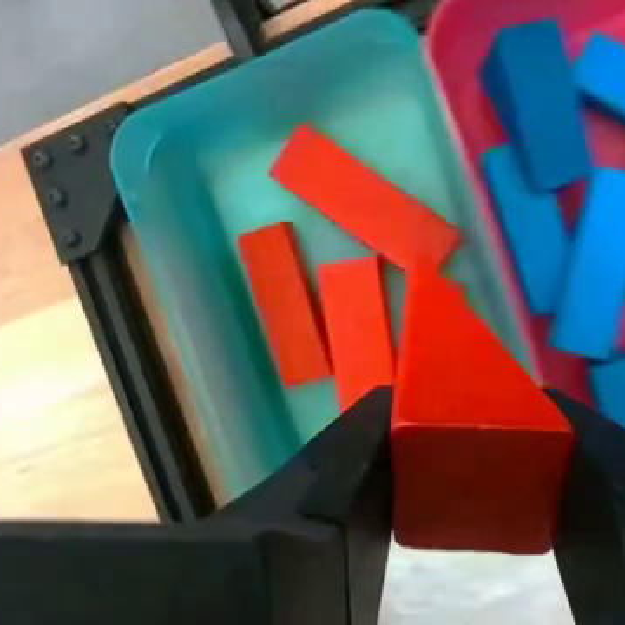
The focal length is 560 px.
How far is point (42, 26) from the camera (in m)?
1.22
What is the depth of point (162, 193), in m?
0.24
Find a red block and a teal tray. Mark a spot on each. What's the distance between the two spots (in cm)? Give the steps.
Red block: at (269, 243), depth ≈ 26.7 cm
Teal tray: at (342, 80), depth ≈ 24.4 cm
Offset across the image ≈ 7.8 cm
Depth offset = 26.7 - 24.4 = 2.3 cm
Straight-line distance = √(offset across the image² + depth offset²) = √(7.8² + 2.3²) = 8.1 cm
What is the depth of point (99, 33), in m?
1.20
